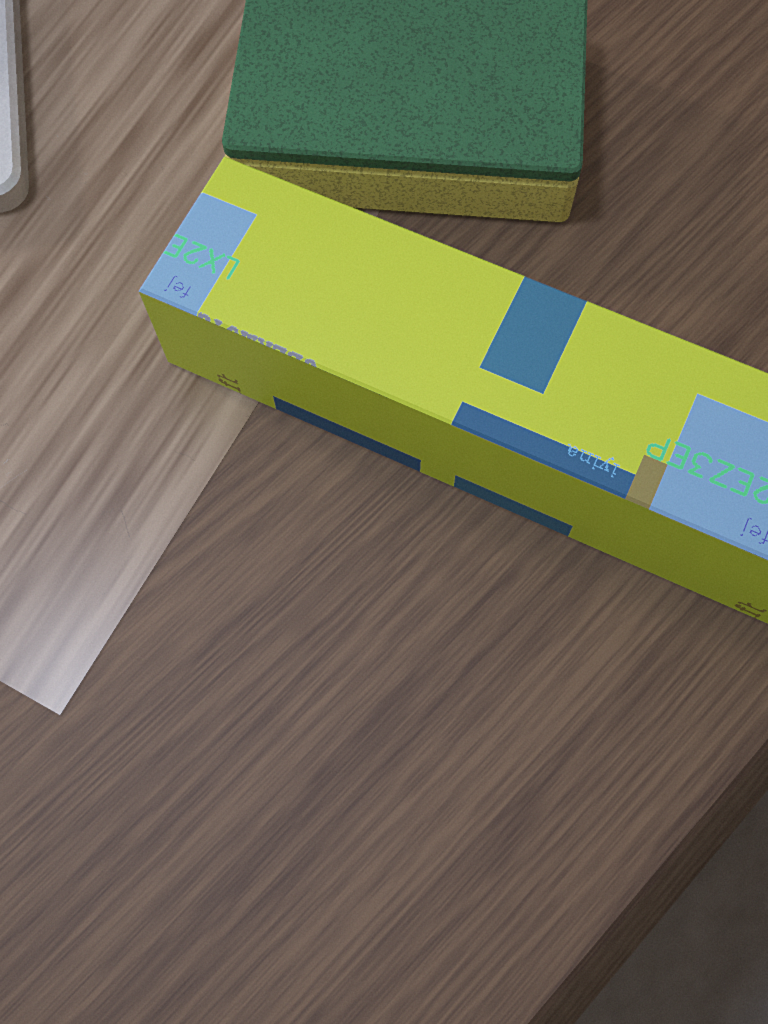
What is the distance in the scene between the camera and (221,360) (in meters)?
0.303

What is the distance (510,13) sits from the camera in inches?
13.16

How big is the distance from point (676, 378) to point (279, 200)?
0.118m

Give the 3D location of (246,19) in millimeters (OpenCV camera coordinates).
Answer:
(-43, -155, 334)

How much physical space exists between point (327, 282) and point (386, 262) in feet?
0.056

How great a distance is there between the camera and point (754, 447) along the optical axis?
0.268 metres

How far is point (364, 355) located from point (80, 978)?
0.566 ft

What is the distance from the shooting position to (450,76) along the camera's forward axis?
1.070ft

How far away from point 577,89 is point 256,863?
0.796 ft

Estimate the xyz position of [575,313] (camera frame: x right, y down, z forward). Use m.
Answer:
(0.051, -0.052, 0.281)

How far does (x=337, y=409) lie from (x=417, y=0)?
0.463ft

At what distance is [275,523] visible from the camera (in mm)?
306

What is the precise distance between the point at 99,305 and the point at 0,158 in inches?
2.26

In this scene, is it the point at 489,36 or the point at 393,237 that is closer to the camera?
the point at 393,237

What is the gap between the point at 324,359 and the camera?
0.277 meters

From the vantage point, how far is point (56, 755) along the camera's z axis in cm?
28.4

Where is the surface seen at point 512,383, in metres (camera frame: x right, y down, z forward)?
(0.033, -0.033, 0.274)

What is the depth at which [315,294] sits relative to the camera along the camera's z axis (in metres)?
0.284

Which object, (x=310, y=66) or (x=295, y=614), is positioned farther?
(x=310, y=66)

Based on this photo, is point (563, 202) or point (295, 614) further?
point (563, 202)

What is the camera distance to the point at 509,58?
328mm
